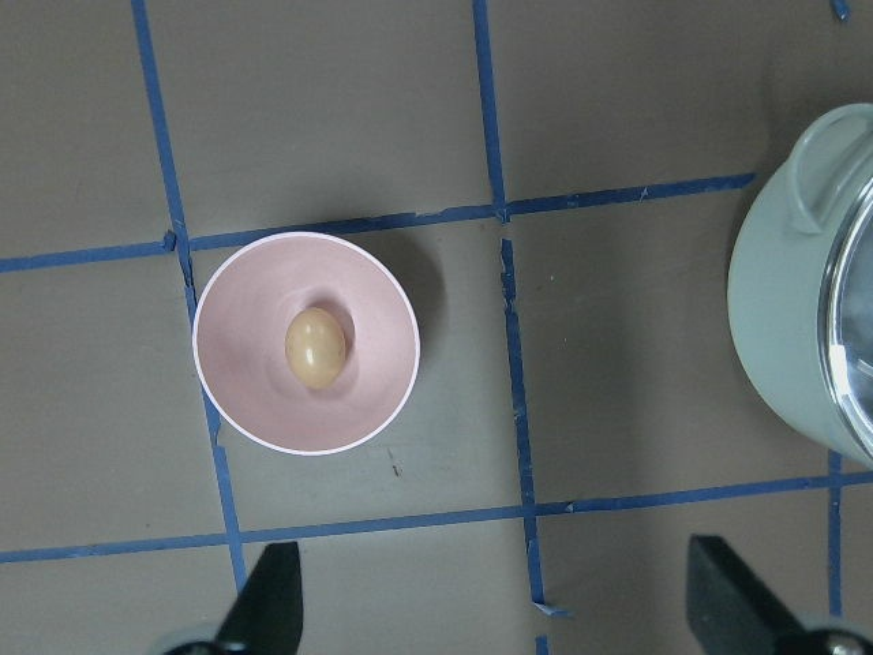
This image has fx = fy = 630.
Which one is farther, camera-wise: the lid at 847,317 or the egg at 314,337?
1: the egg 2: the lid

1

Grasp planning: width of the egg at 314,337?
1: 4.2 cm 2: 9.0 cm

1

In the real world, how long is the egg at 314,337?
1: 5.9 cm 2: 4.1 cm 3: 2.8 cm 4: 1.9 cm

1

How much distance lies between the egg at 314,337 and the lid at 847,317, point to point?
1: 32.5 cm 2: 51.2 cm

1

